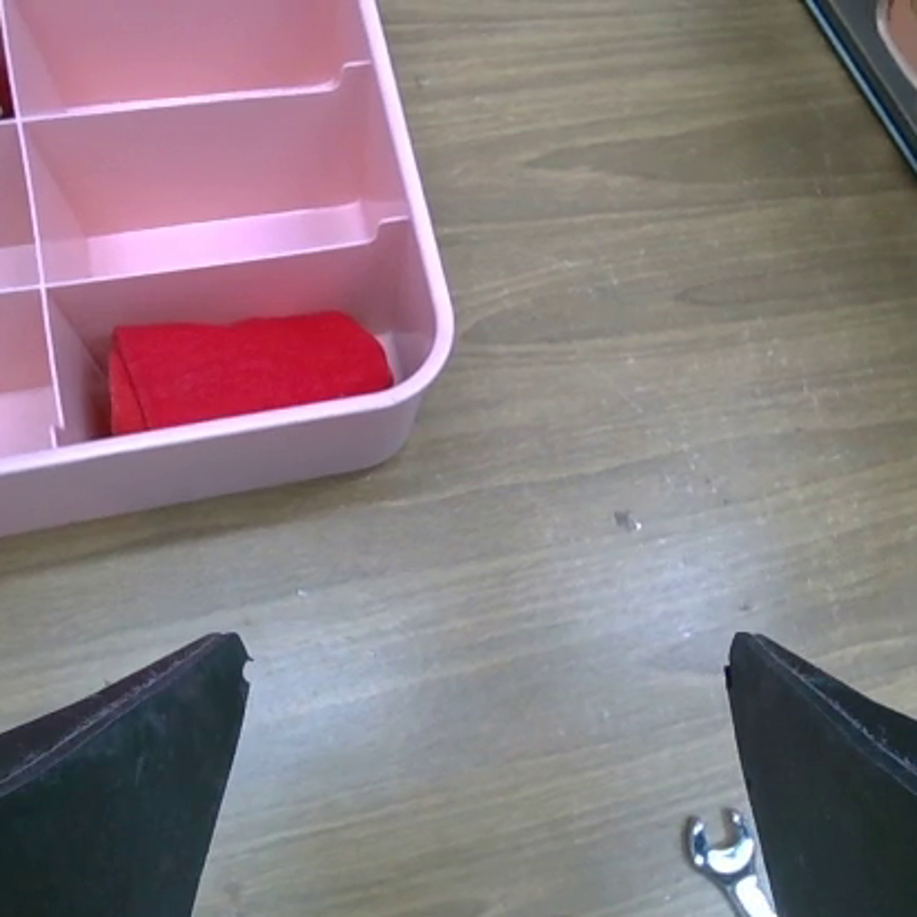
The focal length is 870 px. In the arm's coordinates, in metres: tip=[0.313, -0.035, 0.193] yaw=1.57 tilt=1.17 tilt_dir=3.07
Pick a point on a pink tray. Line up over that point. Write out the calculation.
Pink tray: pixel (203, 165)
Going straight down, the gripper lands at: (424, 733)
Offset right in the image ≈ -0.087 m
Offset up in the image ≈ 0.198 m
Image right, in the arm's axes = (cos(yaw), sin(yaw)) = (cos(1.57), sin(1.57)) = (0.001, 1.000)
Image up, in the arm's axes = (-sin(yaw), cos(yaw)) = (-1.000, 0.001)
Move = offset right × image right + offset up × image up = -0.087 × (0.001, 1.000) + 0.198 × (-1.000, 0.001) = (-0.198, -0.087) m
Target = tip + move = (0.313, -0.035) + (-0.198, -0.087) = (0.115, -0.122) m
Length of the move = √((-0.198)² + (-0.087)²) = 0.216 m
Lined up to begin with (within 0.02 m)? 0.216 ≥ 0.02, so no
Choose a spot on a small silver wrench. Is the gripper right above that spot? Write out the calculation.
Small silver wrench: pixel (731, 866)
Going straight down, the gripper lands at: (424, 733)
Offset right in the image ≈ 0.114 m
Offset up in the image ≈ -0.048 m
Image right, in the arm's axes = (cos(yaw), sin(yaw)) = (cos(1.57), sin(1.57)) = (0.001, 1.000)
Image up, in the arm's axes = (-sin(yaw), cos(yaw)) = (-1.000, 0.001)
Move = offset right × image right + offset up × image up = 0.114 × (0.001, 1.000) + (-0.048) × (-1.000, 0.001) = (0.048, 0.114) m
Target = tip + move = (0.313, -0.035) + (0.048, 0.114) = (0.361, 0.079) m
Length of the move = √(0.048² + 0.114²) = 0.124 m
Lined up (within 0.02 m)? 0.124 ≥ 0.02, so no
